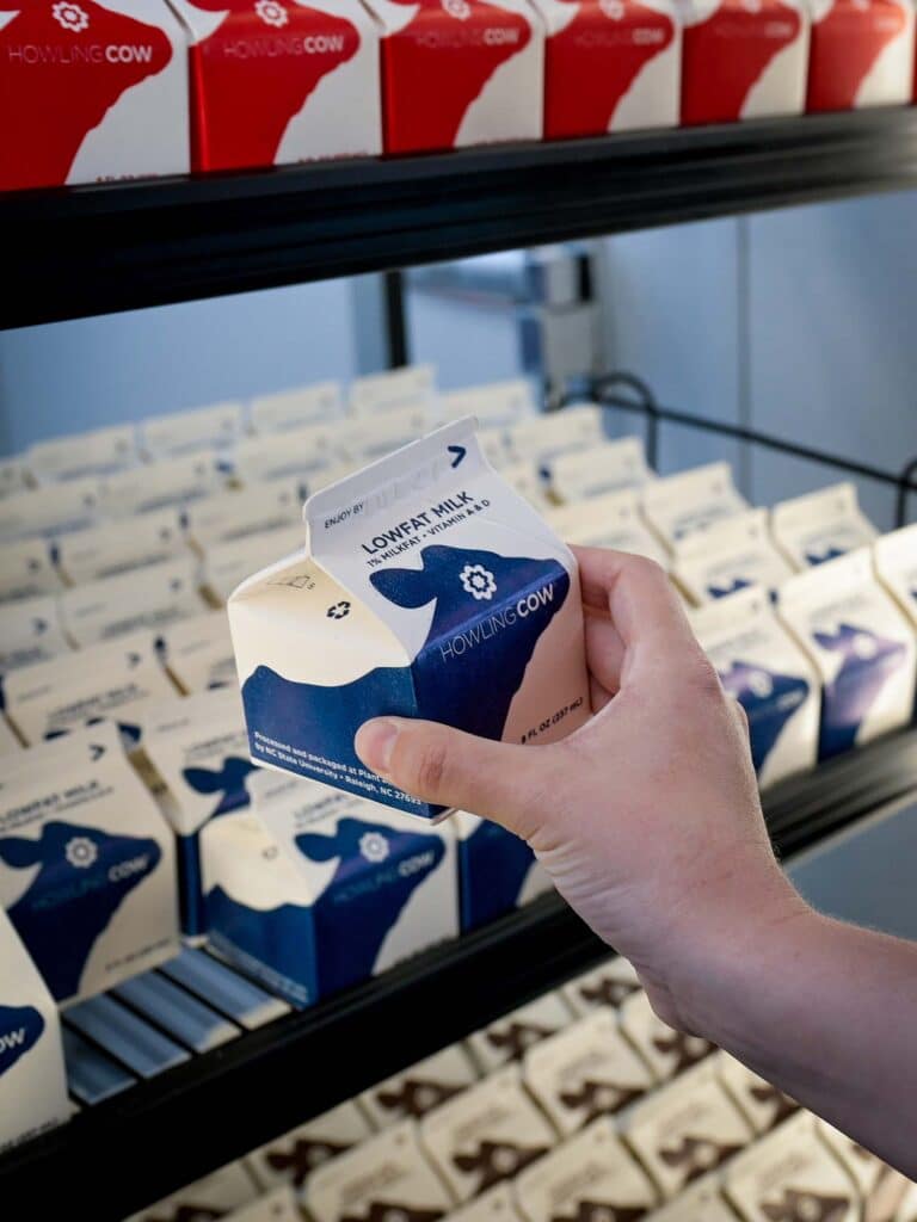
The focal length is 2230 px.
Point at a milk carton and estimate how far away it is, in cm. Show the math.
Location: (412, 618)
Edge pixels: (247, 710), (555, 538)
Size in the image = √((555 − 247)² + (710 − 538)²) = 353 px
Actual size ≈ 8.8 cm
Distance from the camera = focal length × actual size / size in the image = 2230 × 8.8 / 353 = 55.6 cm
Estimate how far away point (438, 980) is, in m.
0.672
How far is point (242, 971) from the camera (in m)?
0.674
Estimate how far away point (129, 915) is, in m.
0.655
